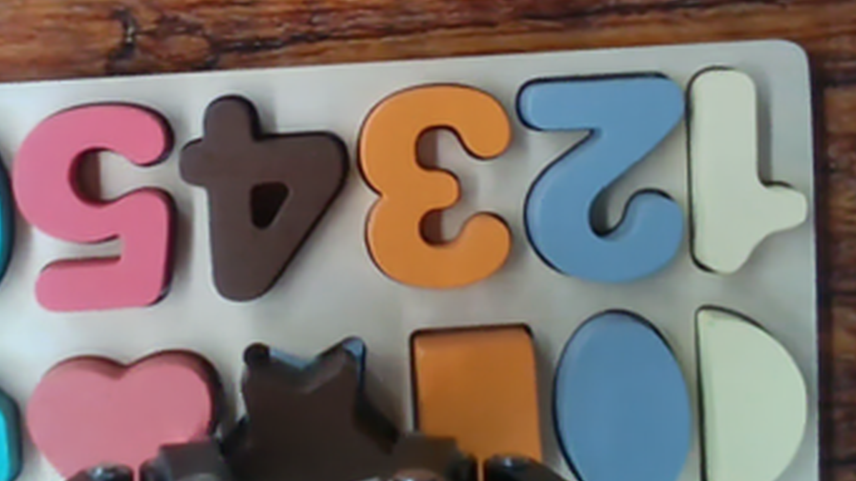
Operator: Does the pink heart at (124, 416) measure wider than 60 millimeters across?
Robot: no
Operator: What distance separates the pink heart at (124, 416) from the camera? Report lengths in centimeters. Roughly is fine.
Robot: 25
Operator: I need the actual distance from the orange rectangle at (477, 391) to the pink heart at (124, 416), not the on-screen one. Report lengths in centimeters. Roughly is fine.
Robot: 8
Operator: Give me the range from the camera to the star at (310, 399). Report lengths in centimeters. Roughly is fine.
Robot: 22
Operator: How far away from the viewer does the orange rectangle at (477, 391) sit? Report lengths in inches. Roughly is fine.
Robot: 10
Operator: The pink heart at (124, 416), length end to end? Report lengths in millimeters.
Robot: 42
